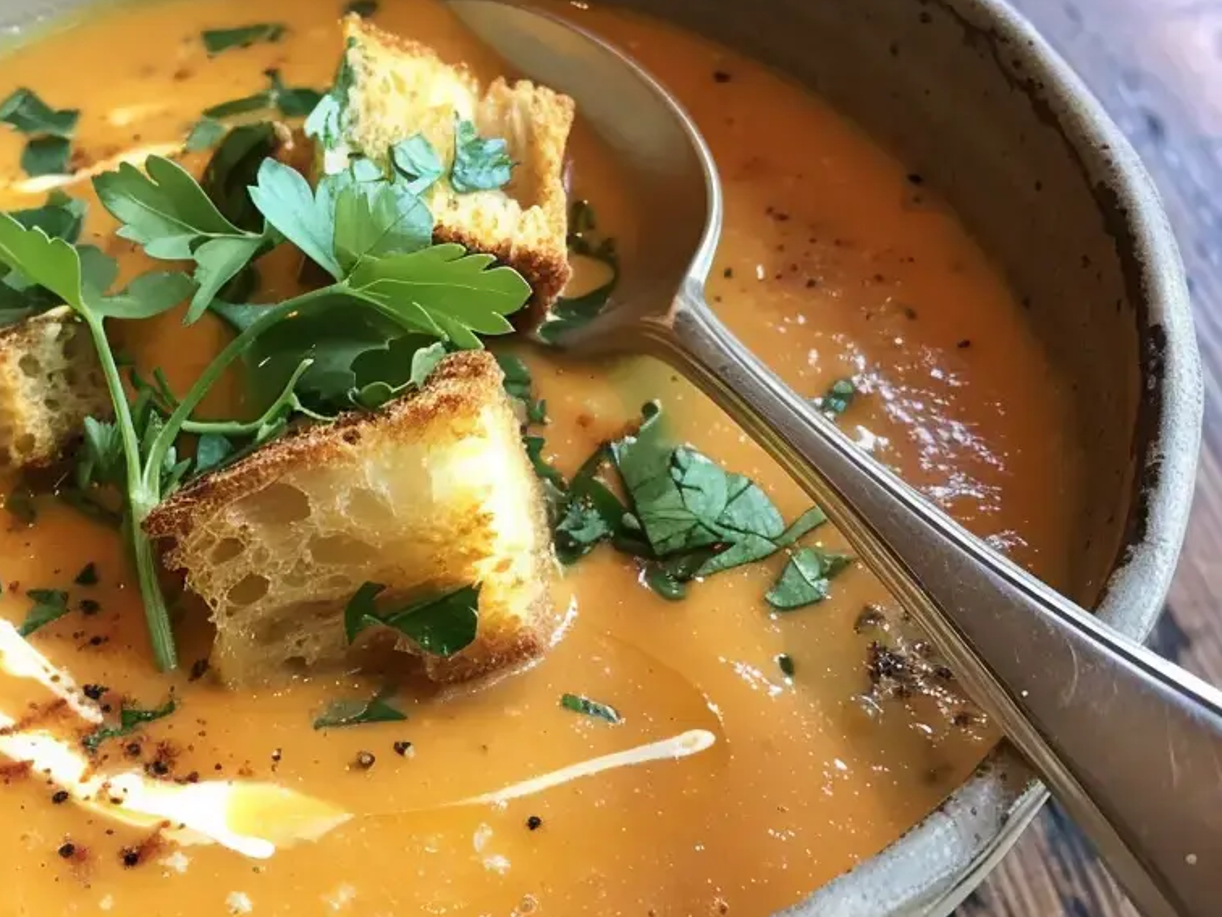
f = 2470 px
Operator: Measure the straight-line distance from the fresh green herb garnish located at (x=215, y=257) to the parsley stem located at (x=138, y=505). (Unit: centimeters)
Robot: The real-world distance between the fresh green herb garnish located at (x=215, y=257) and the parsley stem located at (x=138, y=505) is approximately 2.7 cm.
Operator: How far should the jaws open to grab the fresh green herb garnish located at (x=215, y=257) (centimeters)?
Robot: The physical width of the fresh green herb garnish located at (x=215, y=257) comes out to 5.0 cm.
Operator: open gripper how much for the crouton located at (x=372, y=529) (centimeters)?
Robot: The estimated width of the crouton located at (x=372, y=529) is 3.5 cm.
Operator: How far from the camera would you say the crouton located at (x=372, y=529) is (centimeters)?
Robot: The crouton located at (x=372, y=529) lies at roughly 24.0 cm from the camera.
